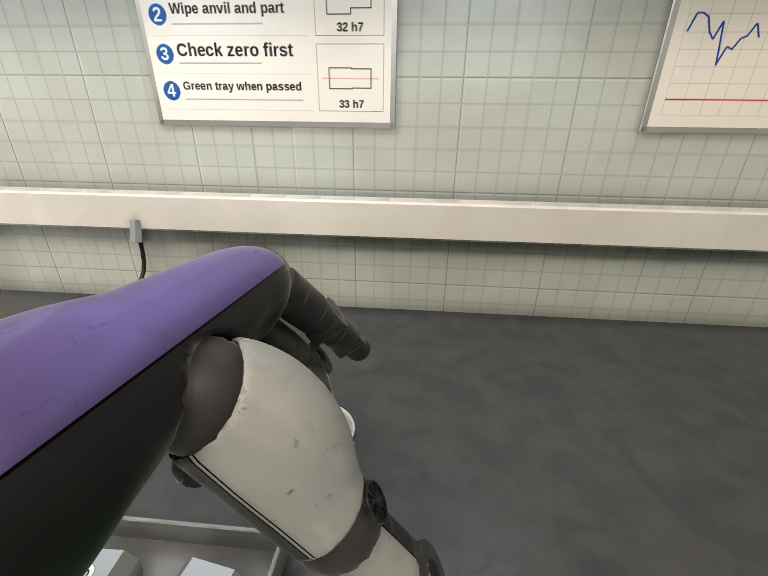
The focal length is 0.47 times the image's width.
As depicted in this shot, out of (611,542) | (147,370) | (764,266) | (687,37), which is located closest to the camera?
(147,370)

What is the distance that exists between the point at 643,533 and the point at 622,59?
2.184ft

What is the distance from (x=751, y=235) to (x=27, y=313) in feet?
3.023

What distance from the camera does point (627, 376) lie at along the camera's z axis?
0.604 m

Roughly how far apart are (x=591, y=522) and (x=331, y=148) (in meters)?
0.664

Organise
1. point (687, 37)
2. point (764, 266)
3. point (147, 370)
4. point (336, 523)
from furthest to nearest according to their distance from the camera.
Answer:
point (764, 266) → point (687, 37) → point (336, 523) → point (147, 370)

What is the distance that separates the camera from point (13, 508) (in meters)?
0.065

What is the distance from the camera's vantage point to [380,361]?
632 millimetres

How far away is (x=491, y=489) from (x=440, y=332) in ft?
1.115

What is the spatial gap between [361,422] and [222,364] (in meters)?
0.415

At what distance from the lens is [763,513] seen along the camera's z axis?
0.391m

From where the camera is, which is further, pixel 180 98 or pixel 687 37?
pixel 180 98

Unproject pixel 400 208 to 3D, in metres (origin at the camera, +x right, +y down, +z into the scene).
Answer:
(0.030, -0.145, 0.680)

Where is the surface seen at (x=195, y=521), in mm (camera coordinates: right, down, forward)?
(-190, 235, 375)

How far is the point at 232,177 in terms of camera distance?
72.7cm

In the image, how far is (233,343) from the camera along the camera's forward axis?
5.29 inches

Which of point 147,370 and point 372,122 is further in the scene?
point 372,122

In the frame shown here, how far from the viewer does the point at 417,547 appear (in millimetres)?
178

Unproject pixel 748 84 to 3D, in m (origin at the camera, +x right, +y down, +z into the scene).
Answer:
(0.581, -0.324, 0.593)

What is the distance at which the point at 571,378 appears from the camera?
597mm

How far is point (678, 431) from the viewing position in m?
0.495

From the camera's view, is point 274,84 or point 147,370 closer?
point 147,370

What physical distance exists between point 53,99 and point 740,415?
1.253 m
